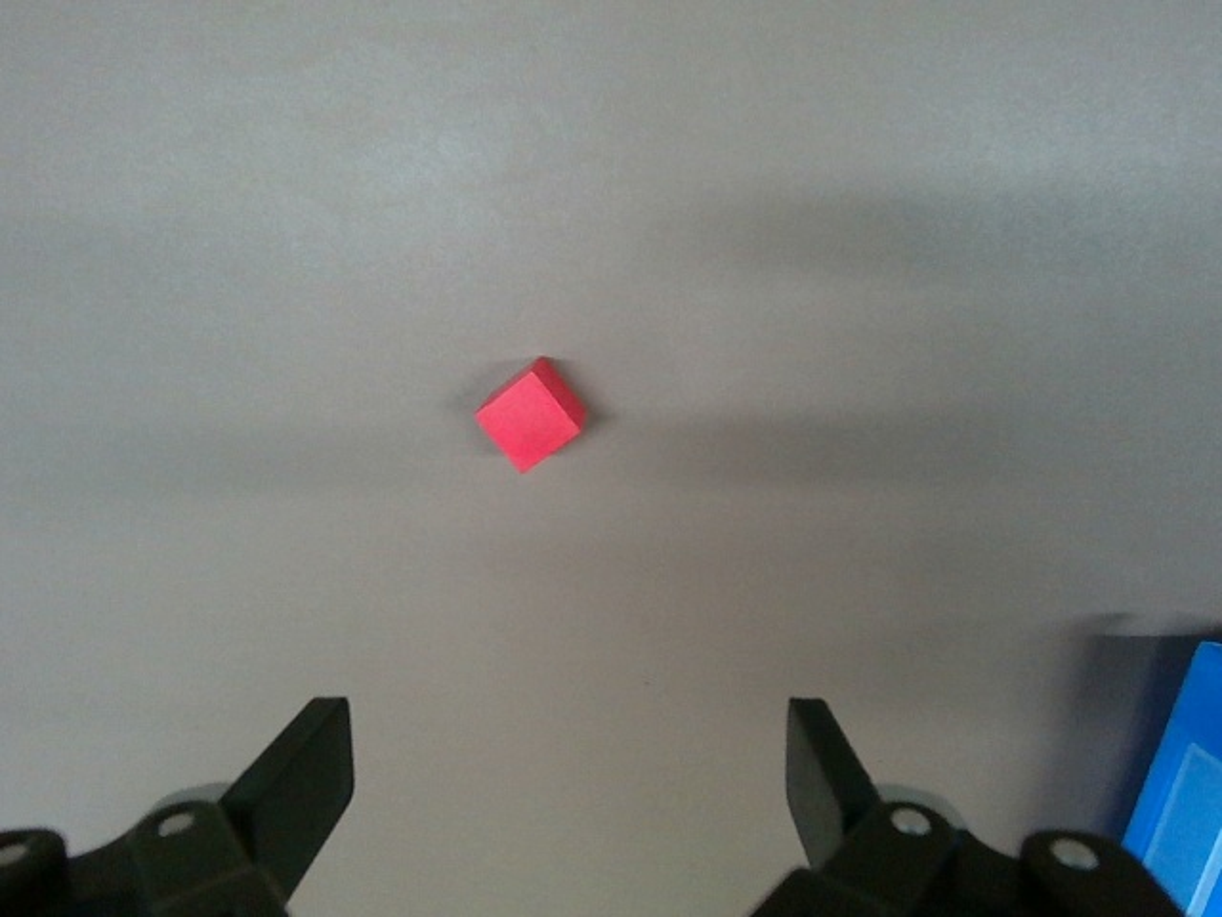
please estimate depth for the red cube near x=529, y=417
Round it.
approximately 32 cm
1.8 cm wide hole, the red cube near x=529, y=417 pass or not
nope
